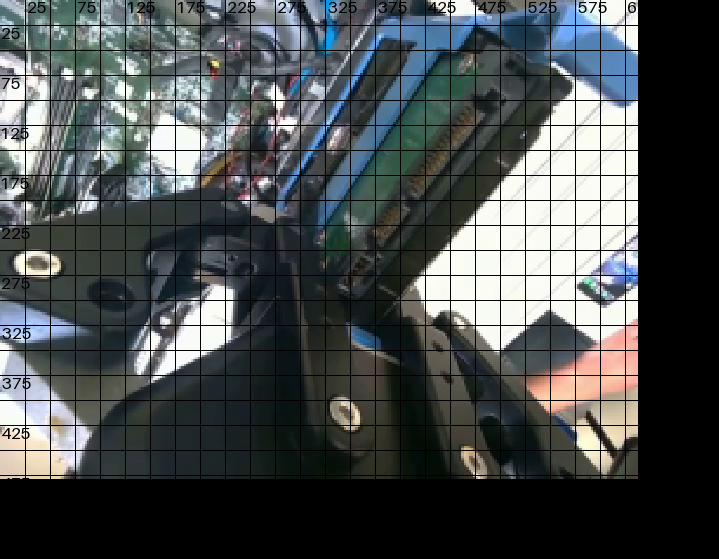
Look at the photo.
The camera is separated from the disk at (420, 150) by 0.103 meters.
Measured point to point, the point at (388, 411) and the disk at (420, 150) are 0.064 meters apart.
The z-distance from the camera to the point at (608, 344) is 0.658 meters.
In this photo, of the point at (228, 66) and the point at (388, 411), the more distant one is the point at (228, 66).
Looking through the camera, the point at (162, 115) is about 0.359 meters away.
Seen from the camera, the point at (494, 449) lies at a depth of 0.095 meters.
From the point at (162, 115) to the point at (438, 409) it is 0.357 meters.
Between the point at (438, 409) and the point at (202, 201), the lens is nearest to the point at (438, 409).
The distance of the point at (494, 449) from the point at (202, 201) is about 0.096 meters.
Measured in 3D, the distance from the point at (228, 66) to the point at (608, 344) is 0.768 meters.
